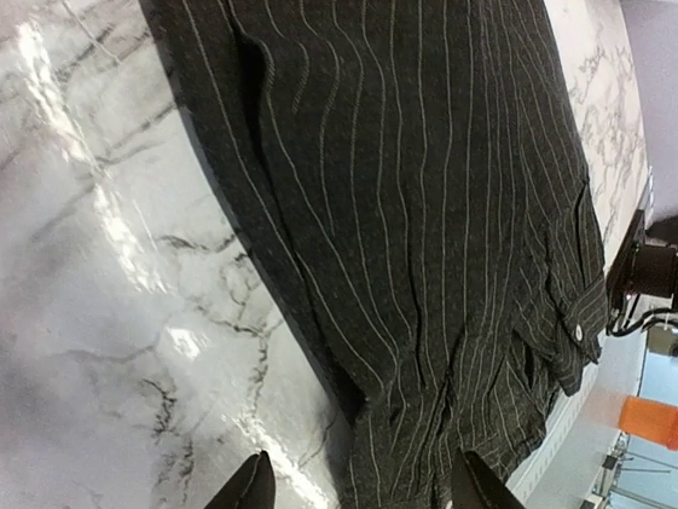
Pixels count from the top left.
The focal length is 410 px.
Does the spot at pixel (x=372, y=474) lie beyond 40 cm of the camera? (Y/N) N
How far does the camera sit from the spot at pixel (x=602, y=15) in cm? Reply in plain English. The range from the camera to the spot at pixel (x=602, y=15) is 31.3 cm.
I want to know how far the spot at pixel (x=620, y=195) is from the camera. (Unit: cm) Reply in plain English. The spot at pixel (x=620, y=195) sits 36.5 cm from the camera.
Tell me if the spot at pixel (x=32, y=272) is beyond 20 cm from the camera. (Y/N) N
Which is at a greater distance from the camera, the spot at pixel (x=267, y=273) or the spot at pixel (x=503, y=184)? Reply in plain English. Of the pair the spot at pixel (x=267, y=273) and the spot at pixel (x=503, y=184), the one farther out is the spot at pixel (x=503, y=184).
